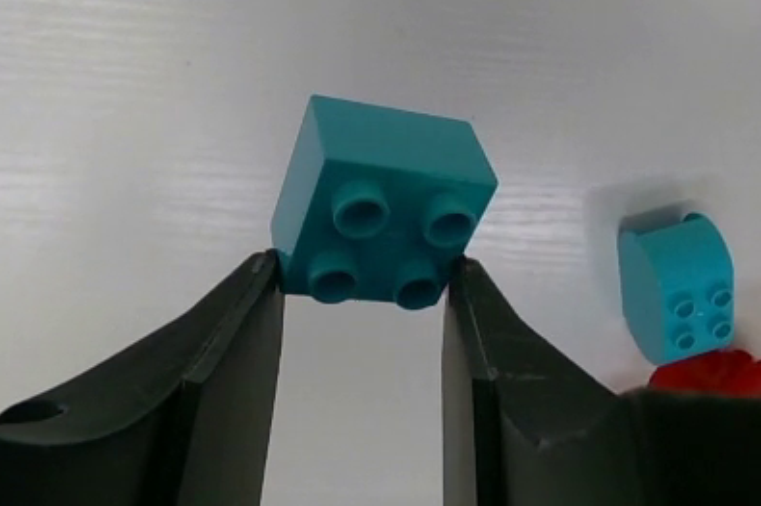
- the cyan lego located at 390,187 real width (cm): 3.6
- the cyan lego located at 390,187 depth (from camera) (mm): 128
